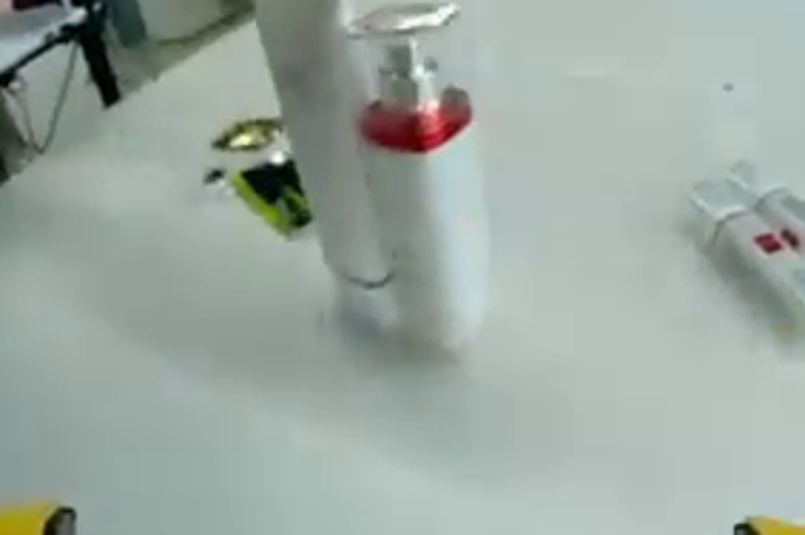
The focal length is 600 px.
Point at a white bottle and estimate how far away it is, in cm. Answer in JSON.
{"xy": [419, 146], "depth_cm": 22.6}
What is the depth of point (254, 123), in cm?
56.8
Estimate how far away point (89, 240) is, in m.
0.461
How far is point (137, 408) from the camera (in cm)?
30.7
